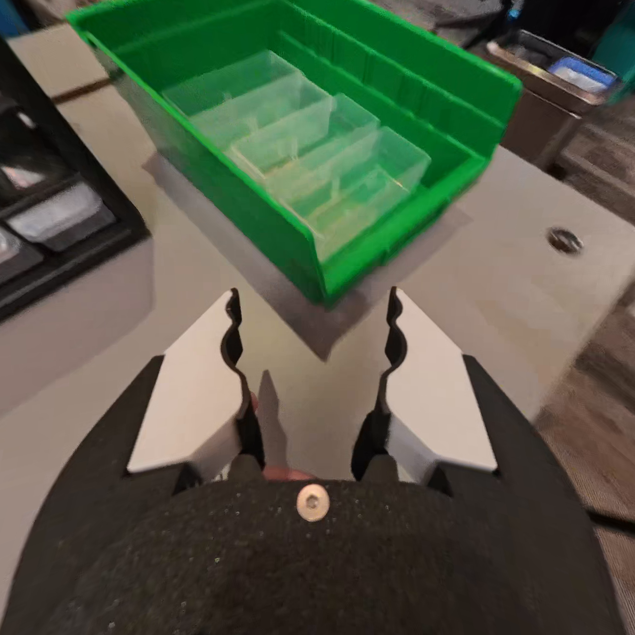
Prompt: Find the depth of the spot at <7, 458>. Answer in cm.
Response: 17.7 cm.

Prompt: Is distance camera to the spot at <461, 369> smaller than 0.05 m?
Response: No.

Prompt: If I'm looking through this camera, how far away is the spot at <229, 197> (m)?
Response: 0.203 m.

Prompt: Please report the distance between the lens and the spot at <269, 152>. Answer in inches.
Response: 10.7 in.

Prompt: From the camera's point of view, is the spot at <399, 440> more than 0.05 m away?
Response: Yes.

